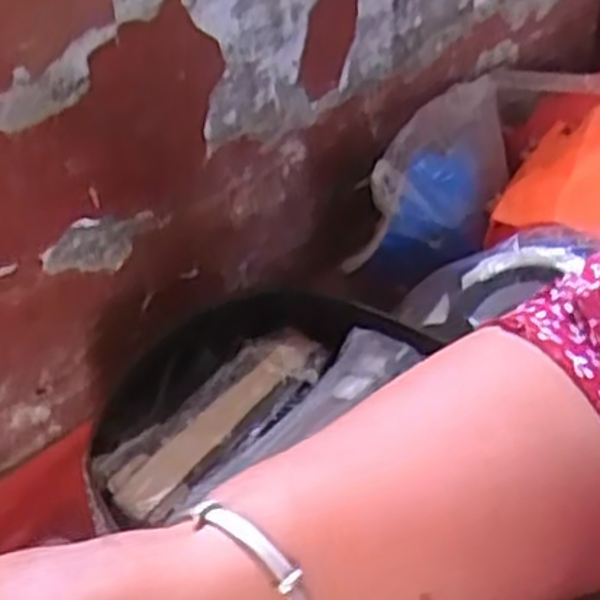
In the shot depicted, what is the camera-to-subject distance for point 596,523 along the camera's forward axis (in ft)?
1.032

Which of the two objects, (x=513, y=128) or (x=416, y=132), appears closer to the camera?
(x=416, y=132)

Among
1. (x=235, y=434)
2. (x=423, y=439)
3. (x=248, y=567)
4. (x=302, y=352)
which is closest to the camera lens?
(x=248, y=567)

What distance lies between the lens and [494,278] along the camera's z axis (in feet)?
3.222

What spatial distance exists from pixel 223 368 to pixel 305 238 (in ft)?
1.024

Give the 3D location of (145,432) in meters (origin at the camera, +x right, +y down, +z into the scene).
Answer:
(-0.136, 0.117, 0.830)

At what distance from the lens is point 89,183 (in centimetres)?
89.5

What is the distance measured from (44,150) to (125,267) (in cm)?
17.6

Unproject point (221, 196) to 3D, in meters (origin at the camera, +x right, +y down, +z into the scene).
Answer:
(-0.086, -0.113, 1.031)

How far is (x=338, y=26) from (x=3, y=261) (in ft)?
1.406

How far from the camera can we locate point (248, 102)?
97.8cm

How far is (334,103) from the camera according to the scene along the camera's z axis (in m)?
1.080

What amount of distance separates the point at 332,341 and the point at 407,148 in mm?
258

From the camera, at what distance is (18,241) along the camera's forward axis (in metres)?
0.881

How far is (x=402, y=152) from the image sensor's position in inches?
41.38

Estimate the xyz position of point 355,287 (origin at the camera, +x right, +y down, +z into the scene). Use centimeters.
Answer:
(6.8, -1.5, 114.3)

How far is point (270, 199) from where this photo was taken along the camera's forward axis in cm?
109.1

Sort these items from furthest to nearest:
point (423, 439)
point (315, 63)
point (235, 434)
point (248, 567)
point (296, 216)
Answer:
point (296, 216)
point (315, 63)
point (235, 434)
point (423, 439)
point (248, 567)

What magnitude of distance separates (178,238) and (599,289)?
721 millimetres

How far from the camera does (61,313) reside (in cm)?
97.1

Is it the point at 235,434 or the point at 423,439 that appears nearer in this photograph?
the point at 423,439

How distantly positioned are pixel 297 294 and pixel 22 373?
0.977 feet

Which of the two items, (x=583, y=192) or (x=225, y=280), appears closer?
(x=583, y=192)
